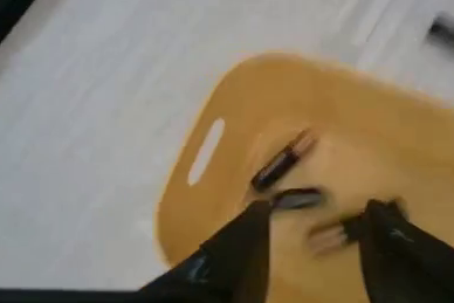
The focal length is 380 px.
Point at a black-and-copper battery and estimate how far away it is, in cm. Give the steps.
Pixel: (270, 173)
Endpoints: (254, 188), (312, 134)
Size in the image = sqrt((312 - 254)^2 + (188 - 134)^2) = 79 px
True size ≈ 4.3 cm
Distance from the camera = focal length * true size / size in the image = 380 * 4.3 / 79 = 20.7 cm
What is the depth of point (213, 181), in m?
0.199
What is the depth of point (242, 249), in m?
0.075
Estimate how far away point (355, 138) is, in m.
0.205
